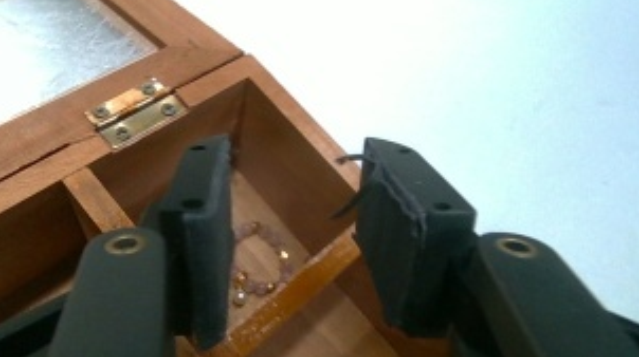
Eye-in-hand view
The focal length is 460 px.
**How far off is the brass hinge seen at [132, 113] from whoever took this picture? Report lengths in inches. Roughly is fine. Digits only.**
5

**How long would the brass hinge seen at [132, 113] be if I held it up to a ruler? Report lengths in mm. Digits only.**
24

